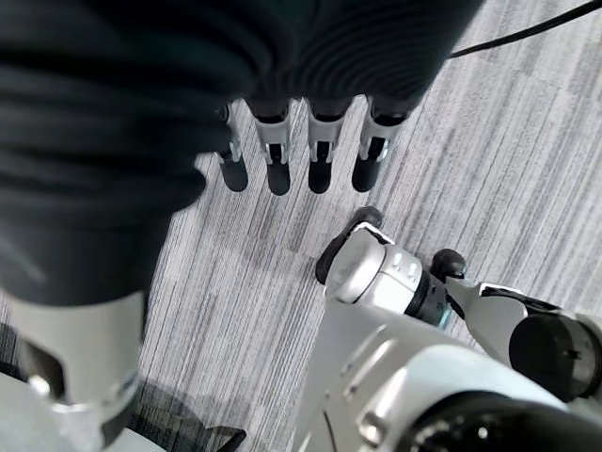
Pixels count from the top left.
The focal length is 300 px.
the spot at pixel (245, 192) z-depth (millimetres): 573
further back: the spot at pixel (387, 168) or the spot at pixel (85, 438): spot at pixel (387, 168)
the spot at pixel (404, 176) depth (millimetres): 562
